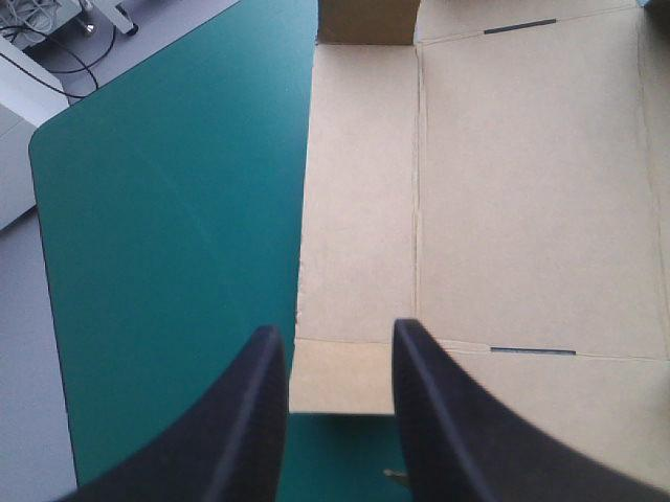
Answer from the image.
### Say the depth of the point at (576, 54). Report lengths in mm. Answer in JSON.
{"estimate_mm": 325}

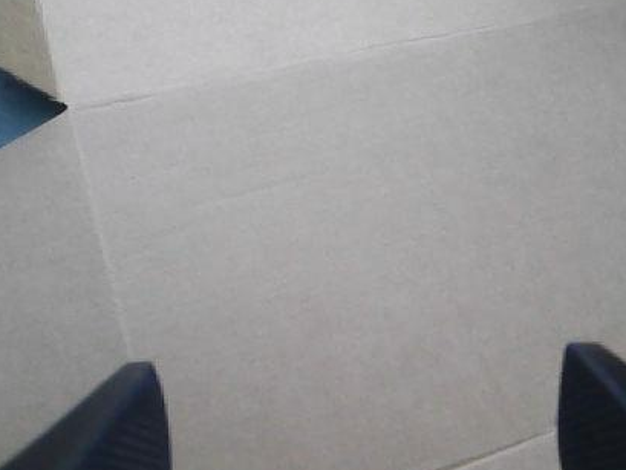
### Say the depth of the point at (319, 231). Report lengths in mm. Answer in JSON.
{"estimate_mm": 328}

